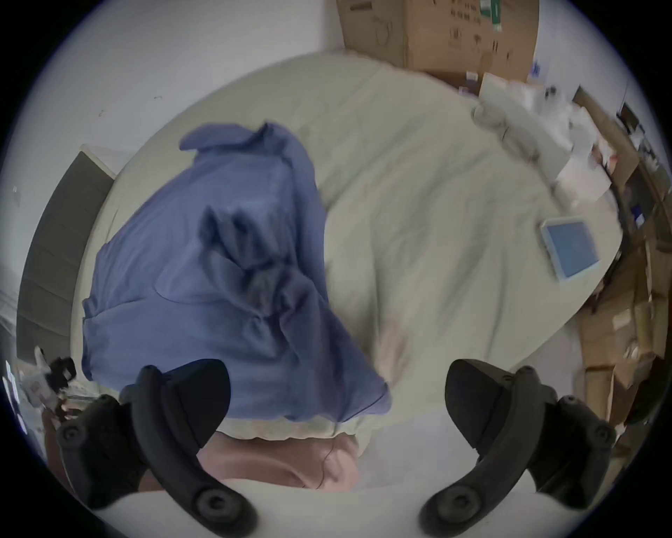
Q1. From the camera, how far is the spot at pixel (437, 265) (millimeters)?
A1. 163mm

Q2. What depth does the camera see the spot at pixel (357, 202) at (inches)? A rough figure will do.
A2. 8in

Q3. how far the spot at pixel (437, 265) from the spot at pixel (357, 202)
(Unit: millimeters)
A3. 100mm

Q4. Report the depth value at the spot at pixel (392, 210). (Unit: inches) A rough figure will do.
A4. 7in

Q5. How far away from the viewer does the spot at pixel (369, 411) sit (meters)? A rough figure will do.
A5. 0.13m

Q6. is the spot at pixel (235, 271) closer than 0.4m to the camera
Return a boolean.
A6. True

